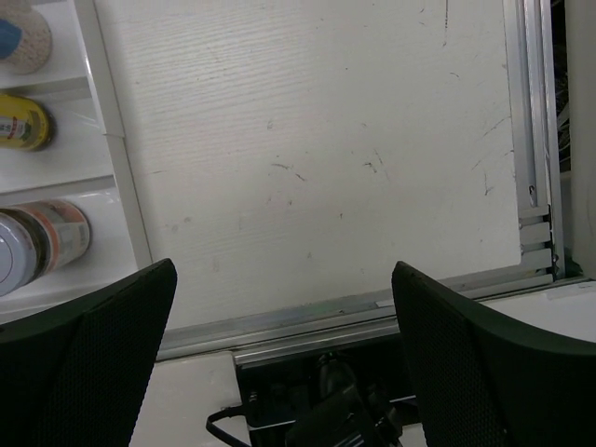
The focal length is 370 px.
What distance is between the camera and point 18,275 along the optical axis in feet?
0.816

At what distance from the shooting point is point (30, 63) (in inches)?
11.64

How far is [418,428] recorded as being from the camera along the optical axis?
0.396 metres

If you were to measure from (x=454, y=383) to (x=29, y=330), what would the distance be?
99 millimetres

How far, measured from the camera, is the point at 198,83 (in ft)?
1.077

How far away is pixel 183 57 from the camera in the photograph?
0.324 meters

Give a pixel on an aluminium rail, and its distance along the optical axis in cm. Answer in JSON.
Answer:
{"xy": [372, 312], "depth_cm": 37.9}

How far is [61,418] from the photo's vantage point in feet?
0.263

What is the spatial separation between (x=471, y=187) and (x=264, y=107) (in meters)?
0.217

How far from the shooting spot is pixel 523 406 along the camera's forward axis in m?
0.061

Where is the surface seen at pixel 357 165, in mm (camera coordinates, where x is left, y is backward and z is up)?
(-56, -349, 61)

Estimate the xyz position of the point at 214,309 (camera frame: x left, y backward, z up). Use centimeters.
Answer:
(8.4, -36.5, -8.1)

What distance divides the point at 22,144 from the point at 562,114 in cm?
50.5

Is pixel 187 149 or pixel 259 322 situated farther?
pixel 259 322

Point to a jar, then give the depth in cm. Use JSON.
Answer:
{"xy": [47, 238], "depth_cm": 27.3}

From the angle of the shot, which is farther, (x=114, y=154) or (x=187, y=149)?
(x=187, y=149)

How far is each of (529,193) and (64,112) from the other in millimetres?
454

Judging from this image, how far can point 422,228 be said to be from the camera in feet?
1.193

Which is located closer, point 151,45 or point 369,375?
point 151,45
